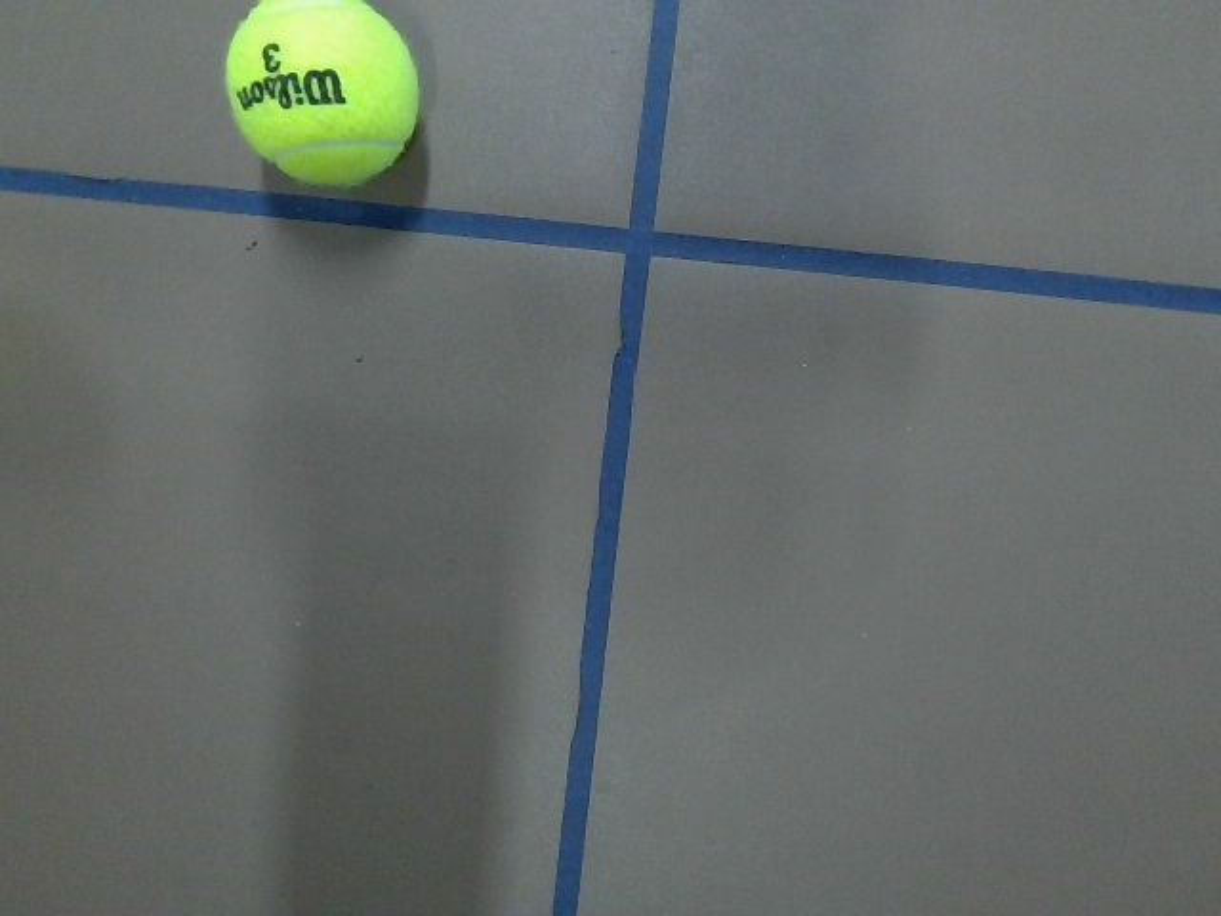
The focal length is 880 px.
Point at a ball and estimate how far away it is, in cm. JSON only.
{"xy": [319, 71], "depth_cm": 29.9}
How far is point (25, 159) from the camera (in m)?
0.37
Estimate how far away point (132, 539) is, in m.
0.37
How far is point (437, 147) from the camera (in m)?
0.36
